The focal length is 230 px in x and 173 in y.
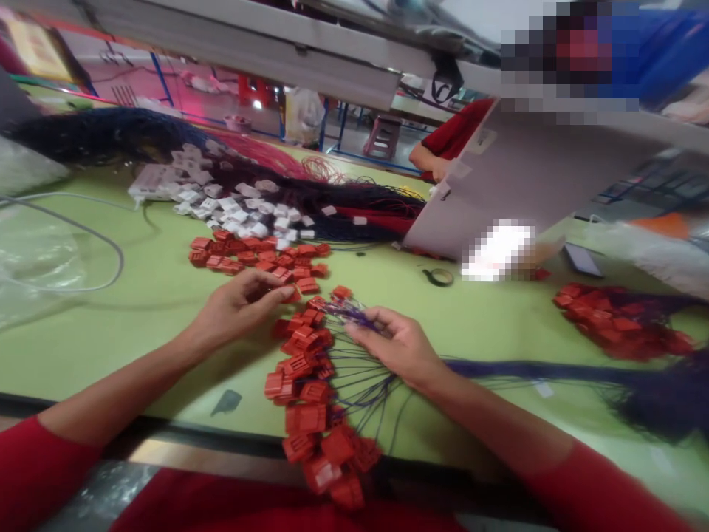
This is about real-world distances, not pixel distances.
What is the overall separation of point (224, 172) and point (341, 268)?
338mm

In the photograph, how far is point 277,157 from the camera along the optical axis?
72.8 centimetres

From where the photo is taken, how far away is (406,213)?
1.650 feet

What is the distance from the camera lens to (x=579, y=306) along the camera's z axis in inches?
17.17

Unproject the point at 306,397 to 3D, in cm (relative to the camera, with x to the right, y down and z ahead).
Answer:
(-5.2, 18.7, 25.5)

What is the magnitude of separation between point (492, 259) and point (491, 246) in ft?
0.130

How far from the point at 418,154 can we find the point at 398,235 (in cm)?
57.3

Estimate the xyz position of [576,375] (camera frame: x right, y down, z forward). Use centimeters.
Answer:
(35.3, 23.0, 36.4)

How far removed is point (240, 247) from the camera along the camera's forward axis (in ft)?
1.358

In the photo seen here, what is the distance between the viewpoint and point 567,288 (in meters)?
0.501

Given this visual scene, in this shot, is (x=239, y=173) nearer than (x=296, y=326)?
No

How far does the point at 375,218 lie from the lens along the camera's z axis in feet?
1.699

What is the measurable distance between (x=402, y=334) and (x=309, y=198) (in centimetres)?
41.3

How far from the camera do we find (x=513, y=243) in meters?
0.467

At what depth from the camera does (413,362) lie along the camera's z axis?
0.224 m

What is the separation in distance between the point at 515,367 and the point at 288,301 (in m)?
0.370

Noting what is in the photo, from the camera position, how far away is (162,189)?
45.1 cm

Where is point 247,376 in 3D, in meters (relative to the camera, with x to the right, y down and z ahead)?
(-0.131, 0.179, 0.291)

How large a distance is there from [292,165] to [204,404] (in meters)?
0.743
